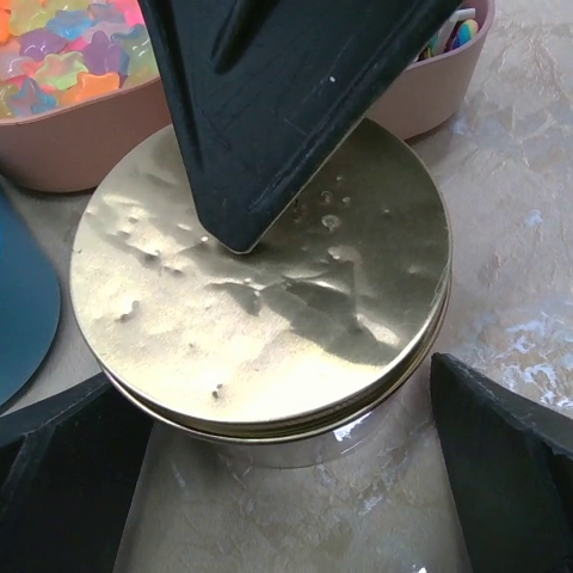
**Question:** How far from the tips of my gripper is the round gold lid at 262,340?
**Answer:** around 6.2 cm

